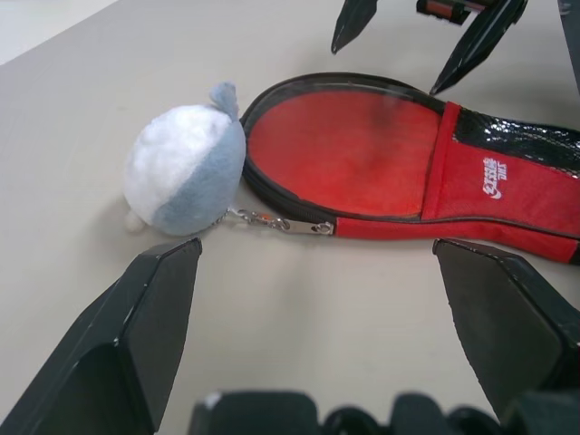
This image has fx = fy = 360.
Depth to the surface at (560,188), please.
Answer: Approx. 228 millimeters.
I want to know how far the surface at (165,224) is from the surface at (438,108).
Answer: Approx. 228 millimeters.
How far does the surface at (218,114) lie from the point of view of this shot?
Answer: Approx. 207 millimeters.
